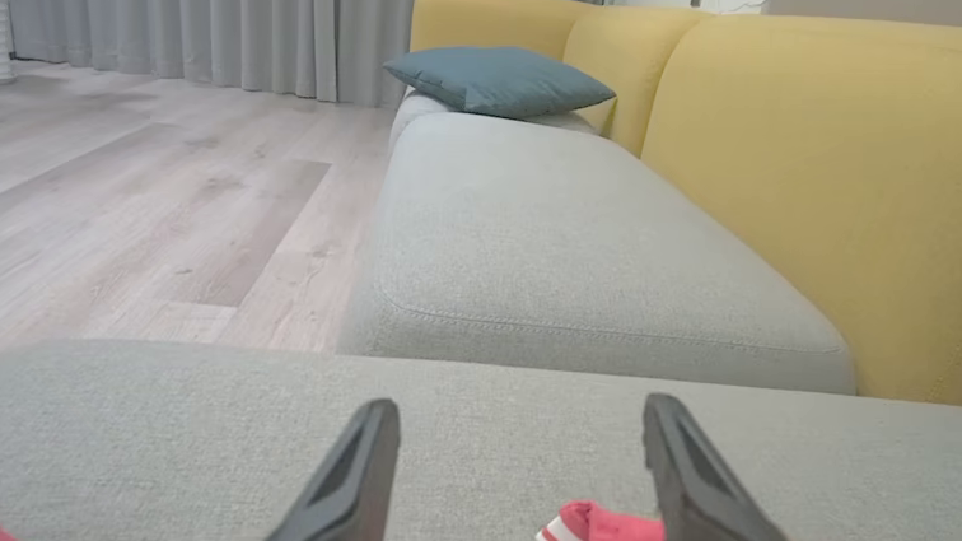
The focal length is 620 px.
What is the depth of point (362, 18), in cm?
327.4
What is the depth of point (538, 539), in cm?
26.6
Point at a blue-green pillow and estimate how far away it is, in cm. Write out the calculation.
Position in the image: (491, 82)
Opposite edges: (405, 82), (601, 82)
Size in pixels = 601 - 405 = 196 px
Real size ~ 53.9 cm
Distance from the camera = focal length * real size / size in pixels = 620 * 53.9 / 196 = 170.5 cm
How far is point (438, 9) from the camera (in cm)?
257.4
